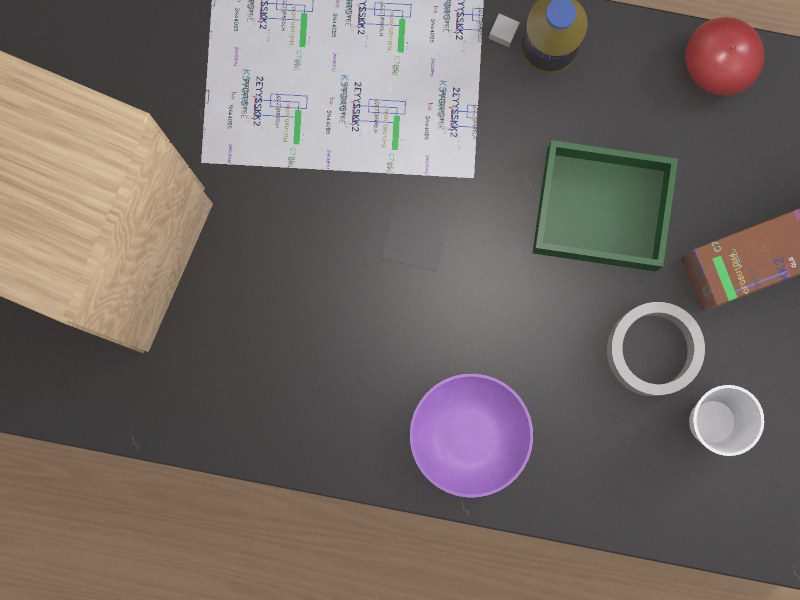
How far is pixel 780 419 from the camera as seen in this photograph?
6.775 ft

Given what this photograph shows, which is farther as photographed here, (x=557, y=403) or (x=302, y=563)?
(x=302, y=563)

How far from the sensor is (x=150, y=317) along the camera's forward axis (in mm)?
1986

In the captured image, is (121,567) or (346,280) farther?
(121,567)

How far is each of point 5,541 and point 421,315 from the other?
105.3 cm

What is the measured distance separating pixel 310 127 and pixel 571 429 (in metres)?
0.433

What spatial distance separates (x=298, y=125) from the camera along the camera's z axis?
6.857 ft

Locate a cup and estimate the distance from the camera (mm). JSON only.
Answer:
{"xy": [727, 420], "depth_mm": 2061}

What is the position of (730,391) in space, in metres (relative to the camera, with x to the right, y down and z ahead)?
(0.342, 0.095, 1.987)

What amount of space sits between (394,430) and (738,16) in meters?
1.155

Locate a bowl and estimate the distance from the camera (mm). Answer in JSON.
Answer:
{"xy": [471, 435], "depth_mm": 2060}

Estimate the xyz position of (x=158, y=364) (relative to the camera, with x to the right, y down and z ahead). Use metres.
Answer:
(-0.260, 0.070, 2.070)

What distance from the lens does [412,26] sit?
2.099m

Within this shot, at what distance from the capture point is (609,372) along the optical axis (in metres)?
2.069

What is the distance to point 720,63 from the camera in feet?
6.629

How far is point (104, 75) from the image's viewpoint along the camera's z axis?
2.095 m

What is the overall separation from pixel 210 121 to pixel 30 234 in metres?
0.523

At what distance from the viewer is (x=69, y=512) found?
286.3 centimetres
